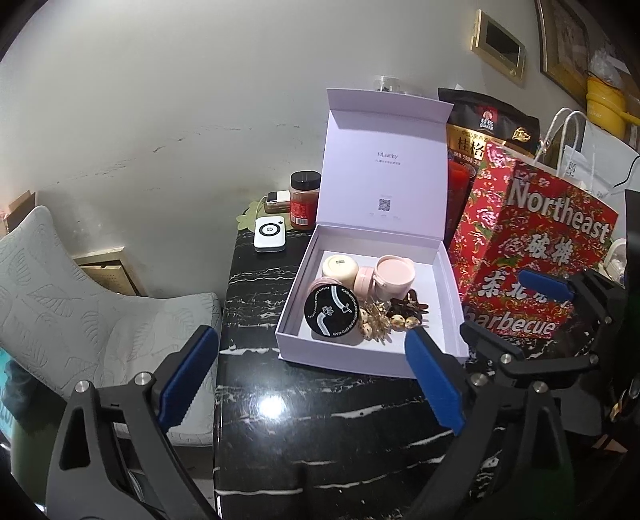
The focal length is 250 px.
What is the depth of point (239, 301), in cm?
36.3
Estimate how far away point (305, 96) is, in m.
0.456
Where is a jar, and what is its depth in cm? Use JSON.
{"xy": [305, 183], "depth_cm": 43.7}
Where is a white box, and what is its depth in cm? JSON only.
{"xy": [385, 149], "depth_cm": 38.6}
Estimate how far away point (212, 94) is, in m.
0.422
